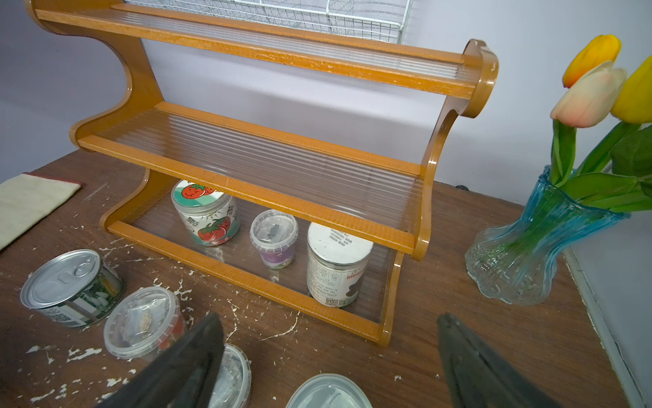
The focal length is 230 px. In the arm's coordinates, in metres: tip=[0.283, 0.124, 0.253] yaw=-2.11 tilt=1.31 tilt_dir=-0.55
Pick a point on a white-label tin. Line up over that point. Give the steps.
White-label tin: at (335, 265)
Going straight down, the gripper lands at: (318, 396)
Offset right in the picture: about 0.015 m
Offset up in the picture: about 0.111 m
Picture right, in the arm's axes = (cos(yaw), sin(yaw)) = (cos(-2.11), sin(-2.11)) = (-0.513, -0.858)
Picture up, in the arm's axes = (-sin(yaw), cos(yaw)) = (0.858, -0.513)
Move = offset right * picture right + offset up * picture up = 0.015 * (-0.513, -0.858) + 0.111 * (0.858, -0.513) = (0.088, -0.070) m
Goal = tip + move = (0.283, 0.124) + (0.088, -0.070) = (0.371, 0.054) m
Distance to move = sqrt(0.088^2 + (-0.070)^2) = 0.112 m
Lined up already (within 0.02 m)? 0.112 >= 0.02, so no
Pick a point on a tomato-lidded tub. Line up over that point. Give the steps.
Tomato-lidded tub: at (206, 216)
Going straight down, the gripper lands at: (318, 396)
Offset right in the picture: about -0.177 m
Offset up in the picture: about 0.202 m
Picture right, in the arm's axes = (cos(yaw), sin(yaw)) = (cos(-2.11), sin(-2.11)) = (-0.513, -0.858)
Picture up, in the arm's axes = (-sin(yaw), cos(yaw)) = (0.858, -0.513)
Move = offset right * picture right + offset up * picture up = -0.177 * (-0.513, -0.858) + 0.202 * (0.858, -0.513) = (0.264, 0.048) m
Goal = tip + move = (0.283, 0.124) + (0.264, 0.048) = (0.547, 0.172) m
Distance to move = sqrt(0.264^2 + 0.048^2) = 0.268 m
Lined up already (within 0.02 m)? 0.268 >= 0.02, so no
